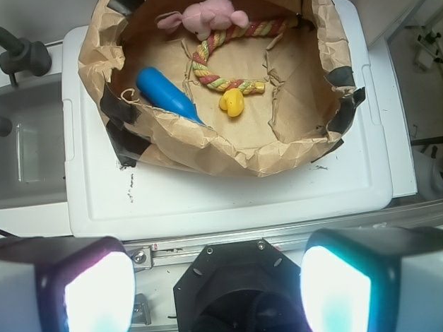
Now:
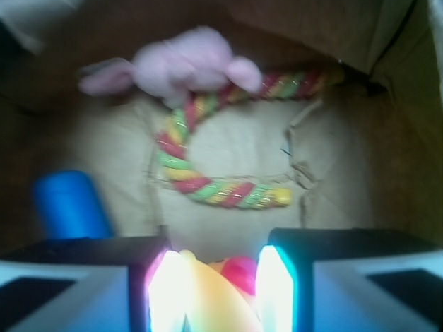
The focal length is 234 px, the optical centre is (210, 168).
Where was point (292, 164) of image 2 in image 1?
[268, 72]
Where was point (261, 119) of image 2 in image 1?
[251, 48]
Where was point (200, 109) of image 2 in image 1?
[216, 40]
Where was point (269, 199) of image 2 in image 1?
[252, 86]
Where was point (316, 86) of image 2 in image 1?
[281, 27]
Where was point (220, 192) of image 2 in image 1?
[225, 82]
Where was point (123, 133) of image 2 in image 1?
[173, 55]
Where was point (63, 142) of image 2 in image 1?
[139, 60]
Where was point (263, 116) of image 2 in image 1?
[252, 47]
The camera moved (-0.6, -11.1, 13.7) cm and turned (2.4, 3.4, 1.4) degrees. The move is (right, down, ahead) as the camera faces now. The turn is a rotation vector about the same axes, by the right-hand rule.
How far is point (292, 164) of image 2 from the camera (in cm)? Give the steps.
In image 1: (268, 72)
Lens distortion: small
Corrected for the turn = (268, 72) rotated by (-2.4, -3.4, -1.4) degrees = (250, 83)
Disparity in y = 83 - 164 = -81 px
Pixels from centre = 83 - 168 = -85 px
Depth = (focal length * move down - pixels from centre * move ahead) / disparity = (234 * (-11.1) - (-85) * 13.7) / (-81) = (-2597.4 - (-1164.5)) / (-81) = -1432.9 / (-81) = 17.7 cm
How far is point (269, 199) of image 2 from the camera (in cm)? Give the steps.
In image 1: (252, 86)
Lens distortion: small
Corrected for the turn = (252, 86) rotated by (-2.4, -3.4, -1.4) degrees = (235, 97)
Disparity in y = 97 - 199 = -102 px
Pixels from centre = 97 - 168 = -71 px
Depth = (focal length * move down - pixels from centre * move ahead) / disparity = (234 * (-11.1) - (-71) * 13.7) / (-102) = (-2597.4 - (-972.7)) / (-102) = -1624.7 / (-102) = 15.9 cm
